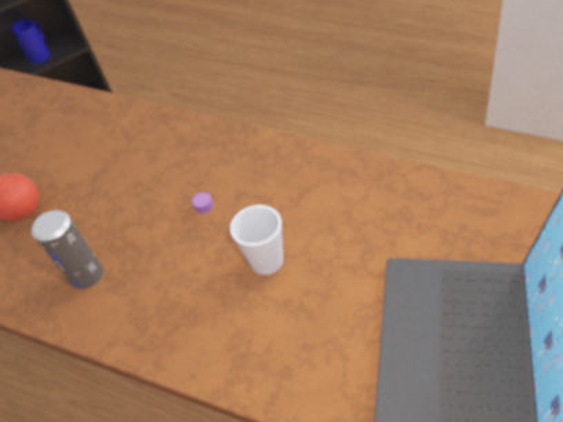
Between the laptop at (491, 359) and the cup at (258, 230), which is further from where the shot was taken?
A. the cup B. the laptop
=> A
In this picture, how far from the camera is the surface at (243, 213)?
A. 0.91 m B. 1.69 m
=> A
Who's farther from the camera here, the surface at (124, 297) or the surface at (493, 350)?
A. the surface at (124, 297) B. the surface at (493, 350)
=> A
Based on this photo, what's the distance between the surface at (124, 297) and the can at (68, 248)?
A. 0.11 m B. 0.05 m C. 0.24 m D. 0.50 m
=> A
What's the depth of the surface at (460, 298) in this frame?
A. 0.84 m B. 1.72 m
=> A
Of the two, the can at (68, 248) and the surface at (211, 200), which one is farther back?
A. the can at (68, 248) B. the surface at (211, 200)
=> B
